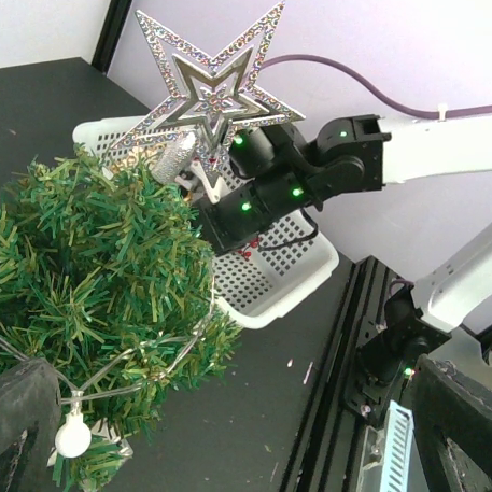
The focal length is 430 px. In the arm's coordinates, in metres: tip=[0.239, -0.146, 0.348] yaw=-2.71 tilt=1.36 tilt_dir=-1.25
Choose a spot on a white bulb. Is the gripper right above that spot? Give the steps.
White bulb: at (74, 437)
Going straight down, the gripper lands: below the picture
Offset right in the picture ≈ -0.021 m
Offset up in the picture ≈ 0.032 m
Picture right, in the arm's axes = (cos(yaw), sin(yaw)) = (cos(-2.71), sin(-2.71)) = (-0.908, -0.418)
Picture up, in the arm's axes = (-sin(yaw), cos(yaw)) = (0.418, -0.908)
Move = offset right × picture right + offset up × picture up = -0.021 × (-0.908, -0.418) + 0.032 × (0.418, -0.908) = (0.032, -0.020) m
New position = tip + move = (0.239, -0.146) + (0.032, -0.020) = (0.271, -0.166) m
Length of the move = √(0.032² + (-0.020)²) = 0.038 m
Lined up (within 0.02 m)? 0.038 ≥ 0.02, so no
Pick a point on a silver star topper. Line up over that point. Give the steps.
Silver star topper: at (215, 99)
Going straight down, the gripper lands: below the picture
Offset right in the picture ≈ -0.017 m
Offset up in the picture ≈ 0.125 m
Picture right, in the arm's axes = (cos(yaw), sin(yaw)) = (cos(-2.71), sin(-2.71)) = (-0.908, -0.418)
Picture up, in the arm's axes = (-sin(yaw), cos(yaw)) = (0.418, -0.908)
Move = offset right × picture right + offset up × picture up = -0.017 × (-0.908, -0.418) + 0.125 × (0.418, -0.908) = (0.068, -0.106) m
New position = tip + move = (0.239, -0.146) + (0.068, -0.106) = (0.307, -0.252) m
Length of the move = √(0.068² + (-0.106)²) = 0.126 m
Already lined up (within 0.02 m)? 0.126 ≥ 0.02, so no
